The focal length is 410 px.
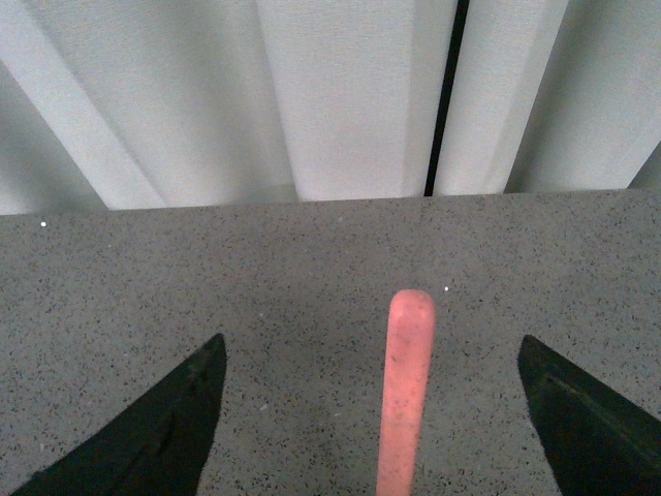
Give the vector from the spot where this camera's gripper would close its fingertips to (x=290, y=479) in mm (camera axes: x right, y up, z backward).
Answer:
(-31, -107, -132)

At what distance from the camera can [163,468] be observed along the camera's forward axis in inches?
2.81

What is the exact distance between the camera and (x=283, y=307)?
0.992ft

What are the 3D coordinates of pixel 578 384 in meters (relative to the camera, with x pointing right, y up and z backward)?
(0.048, -0.026, -0.079)

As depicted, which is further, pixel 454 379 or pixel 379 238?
pixel 379 238

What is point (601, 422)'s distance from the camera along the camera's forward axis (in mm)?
72

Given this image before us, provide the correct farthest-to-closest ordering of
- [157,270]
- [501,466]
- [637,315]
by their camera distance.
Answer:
[157,270], [637,315], [501,466]

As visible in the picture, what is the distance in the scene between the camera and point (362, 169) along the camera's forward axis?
34.0 centimetres

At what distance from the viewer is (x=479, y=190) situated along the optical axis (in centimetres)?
35.8

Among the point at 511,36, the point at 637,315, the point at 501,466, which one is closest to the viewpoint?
the point at 501,466

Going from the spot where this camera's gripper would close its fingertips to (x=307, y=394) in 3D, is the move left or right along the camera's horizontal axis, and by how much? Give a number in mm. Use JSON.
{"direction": "left", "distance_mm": 23}

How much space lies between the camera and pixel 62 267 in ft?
1.126

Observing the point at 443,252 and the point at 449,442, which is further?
the point at 443,252

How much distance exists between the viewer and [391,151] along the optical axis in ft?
1.046

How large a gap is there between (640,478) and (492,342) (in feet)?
0.717

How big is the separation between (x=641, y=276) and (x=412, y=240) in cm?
16.7

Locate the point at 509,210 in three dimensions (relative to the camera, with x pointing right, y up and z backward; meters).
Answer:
(0.149, 0.036, -0.343)

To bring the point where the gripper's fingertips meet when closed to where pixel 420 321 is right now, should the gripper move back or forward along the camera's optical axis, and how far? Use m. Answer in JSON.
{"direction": "back", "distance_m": 0.040}

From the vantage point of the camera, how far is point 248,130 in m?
0.353

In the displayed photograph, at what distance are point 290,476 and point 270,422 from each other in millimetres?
34

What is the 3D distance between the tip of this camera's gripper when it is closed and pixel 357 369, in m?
0.178

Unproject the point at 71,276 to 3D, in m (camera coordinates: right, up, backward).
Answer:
(-0.214, -0.019, -0.336)

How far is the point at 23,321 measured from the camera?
0.313 meters

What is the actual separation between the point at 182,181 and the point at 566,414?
1.113ft

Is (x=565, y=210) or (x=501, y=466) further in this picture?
(x=565, y=210)

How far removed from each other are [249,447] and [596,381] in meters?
0.213

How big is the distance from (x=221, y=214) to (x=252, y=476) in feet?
0.708
